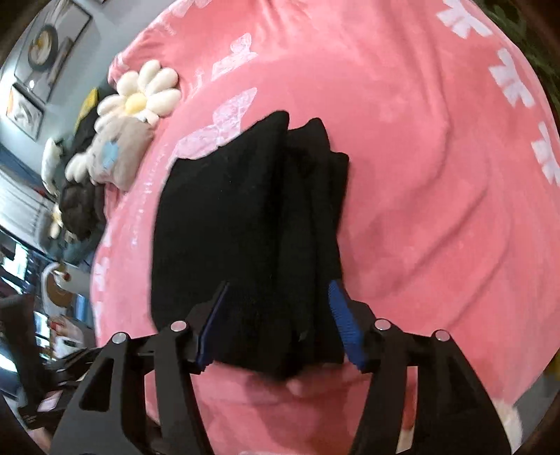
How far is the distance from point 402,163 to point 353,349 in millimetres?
192

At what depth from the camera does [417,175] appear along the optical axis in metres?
0.180

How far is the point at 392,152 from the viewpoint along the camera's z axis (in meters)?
0.203

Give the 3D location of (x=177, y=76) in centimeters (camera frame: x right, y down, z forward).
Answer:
(-51.3, -74.6, 79.3)

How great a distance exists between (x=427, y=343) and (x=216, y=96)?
0.620 metres

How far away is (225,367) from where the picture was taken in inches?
7.00

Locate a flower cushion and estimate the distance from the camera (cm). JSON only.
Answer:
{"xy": [144, 95], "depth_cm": 78.7}

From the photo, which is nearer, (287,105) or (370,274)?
(370,274)

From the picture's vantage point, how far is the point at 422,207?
0.165 meters

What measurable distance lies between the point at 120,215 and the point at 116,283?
0.344 metres

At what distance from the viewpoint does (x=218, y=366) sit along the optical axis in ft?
0.595

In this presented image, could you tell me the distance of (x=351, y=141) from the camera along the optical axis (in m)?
0.228

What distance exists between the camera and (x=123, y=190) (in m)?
0.689

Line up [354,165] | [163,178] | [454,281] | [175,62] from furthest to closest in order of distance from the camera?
[175,62], [163,178], [354,165], [454,281]

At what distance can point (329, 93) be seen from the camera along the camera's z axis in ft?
0.949

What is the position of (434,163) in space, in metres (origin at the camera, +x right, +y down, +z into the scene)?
(0.163, -0.066, 0.179)

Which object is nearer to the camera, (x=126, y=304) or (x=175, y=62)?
(x=126, y=304)
